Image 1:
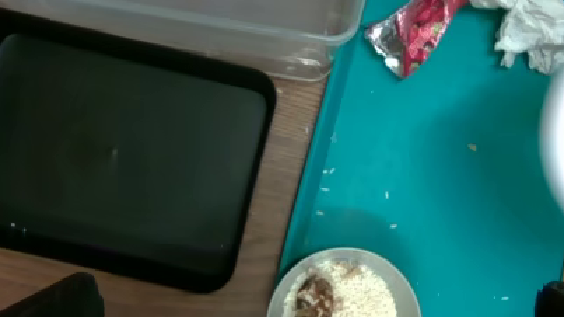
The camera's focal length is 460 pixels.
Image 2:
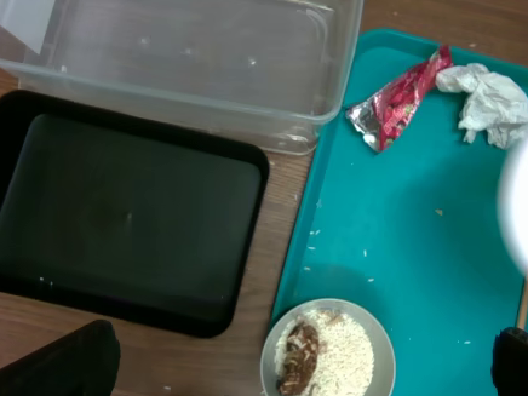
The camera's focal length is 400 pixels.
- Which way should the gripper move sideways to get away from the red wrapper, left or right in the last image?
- left
